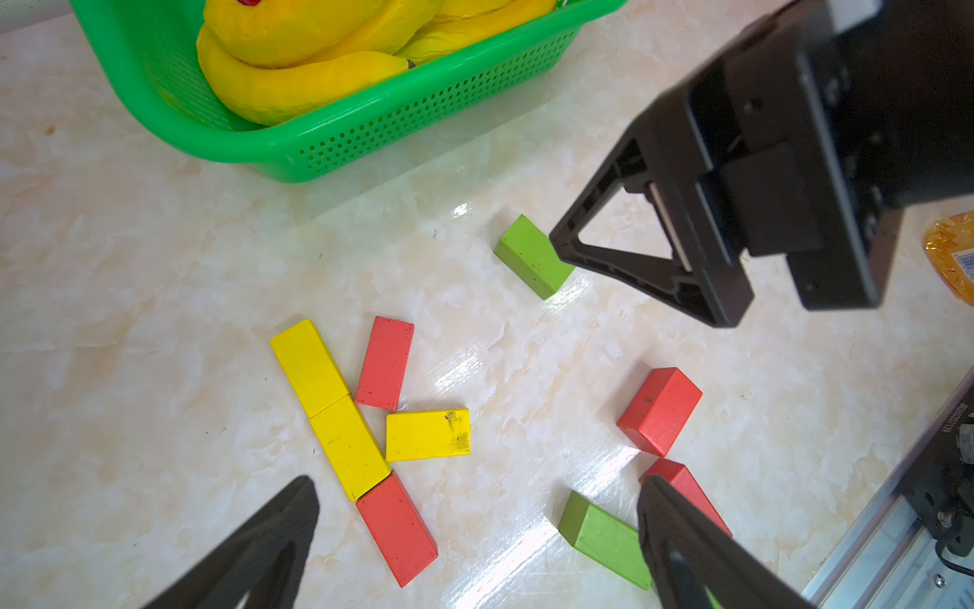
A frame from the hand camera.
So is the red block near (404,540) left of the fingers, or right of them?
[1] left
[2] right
[1] left
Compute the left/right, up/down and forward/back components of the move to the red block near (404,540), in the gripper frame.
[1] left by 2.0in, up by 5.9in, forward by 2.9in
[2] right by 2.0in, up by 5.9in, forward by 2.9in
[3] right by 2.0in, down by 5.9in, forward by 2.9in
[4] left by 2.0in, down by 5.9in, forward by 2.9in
[4] left by 2.0in, down by 5.9in, forward by 2.9in
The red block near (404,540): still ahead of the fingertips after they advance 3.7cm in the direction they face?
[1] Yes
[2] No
[1] Yes
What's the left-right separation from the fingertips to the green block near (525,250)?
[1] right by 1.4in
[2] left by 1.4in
[1] right by 1.4in
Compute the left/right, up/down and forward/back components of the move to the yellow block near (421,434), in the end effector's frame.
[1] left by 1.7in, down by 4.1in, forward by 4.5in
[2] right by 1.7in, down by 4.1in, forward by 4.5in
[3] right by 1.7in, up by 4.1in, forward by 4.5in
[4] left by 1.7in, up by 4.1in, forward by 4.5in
[1] left by 1.7in, down by 4.1in, forward by 4.5in
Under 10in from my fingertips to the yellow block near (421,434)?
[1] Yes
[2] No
[1] Yes
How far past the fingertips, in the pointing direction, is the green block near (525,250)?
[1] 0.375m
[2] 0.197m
[2] 0.197m
